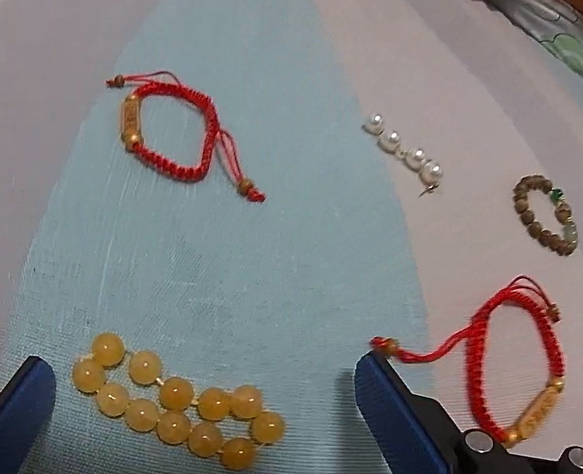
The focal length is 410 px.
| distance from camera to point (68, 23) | 23.4 cm. |
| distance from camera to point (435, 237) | 17.6 cm. |
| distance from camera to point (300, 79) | 23.5 cm. |
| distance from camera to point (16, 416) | 7.3 cm. |
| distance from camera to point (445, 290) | 15.9 cm. |
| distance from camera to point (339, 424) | 11.8 cm. |
